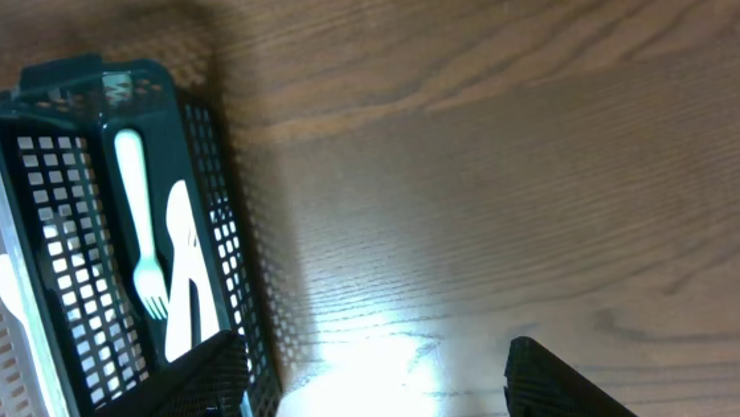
checking depth order, the spot at pixel [52, 261] or the spot at pixel [544, 297] nearer the camera?
=> the spot at pixel [52, 261]
How big is the depth gap between the spot at pixel [469, 4] and the spot at pixel [550, 387]?
=> That's about 23.9 centimeters.
Work out how far the spot at pixel [84, 207] is from the camera's viewpoint.
=> Close to 32.4 centimeters.
Camera distance of the spot at pixel [172, 241]?
=> 34.4 centimeters from the camera.
Depth to the spot at pixel [424, 323], please.
=> I'd say 34.8 centimeters.
The spot at pixel [424, 323] is how far from the spot at pixel [469, 4]?
=> It comes to 24.7 centimeters.
What is the true 3D distance from the spot at pixel [544, 297] to the spot at pixel [52, 261]?
=> roughly 35.8 centimeters
